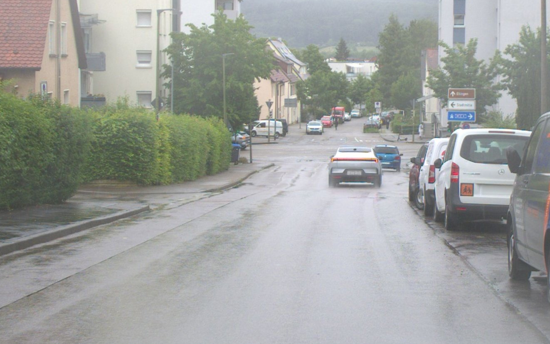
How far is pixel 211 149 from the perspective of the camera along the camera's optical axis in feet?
190

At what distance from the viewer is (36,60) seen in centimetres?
4921

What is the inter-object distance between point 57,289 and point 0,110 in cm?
1057

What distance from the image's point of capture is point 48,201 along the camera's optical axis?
31094mm

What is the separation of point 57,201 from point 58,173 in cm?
120

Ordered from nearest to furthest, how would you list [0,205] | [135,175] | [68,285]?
[68,285], [0,205], [135,175]

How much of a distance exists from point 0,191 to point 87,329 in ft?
47.1

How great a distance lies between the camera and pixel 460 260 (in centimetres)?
2591

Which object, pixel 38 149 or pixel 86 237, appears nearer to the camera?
pixel 86 237

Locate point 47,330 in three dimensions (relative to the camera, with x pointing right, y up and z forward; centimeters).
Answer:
(-184, -127, 1156)

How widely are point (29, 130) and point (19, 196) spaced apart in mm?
1545

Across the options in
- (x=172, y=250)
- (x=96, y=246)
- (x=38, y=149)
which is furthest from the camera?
(x=38, y=149)

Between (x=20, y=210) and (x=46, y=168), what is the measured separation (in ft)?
3.67

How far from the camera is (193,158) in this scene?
176ft

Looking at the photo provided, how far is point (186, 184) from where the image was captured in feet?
167

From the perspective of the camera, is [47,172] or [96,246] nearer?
[96,246]

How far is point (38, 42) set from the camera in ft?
163

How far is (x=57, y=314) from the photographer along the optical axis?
12.5 m

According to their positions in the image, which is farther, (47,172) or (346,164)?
(346,164)

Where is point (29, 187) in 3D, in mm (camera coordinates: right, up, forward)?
(-4842, -306, 28208)

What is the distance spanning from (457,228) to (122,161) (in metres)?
21.9

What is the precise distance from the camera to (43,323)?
12.1 meters

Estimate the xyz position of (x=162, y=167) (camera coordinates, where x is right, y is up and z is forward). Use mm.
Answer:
(-3839, 163, 48621)
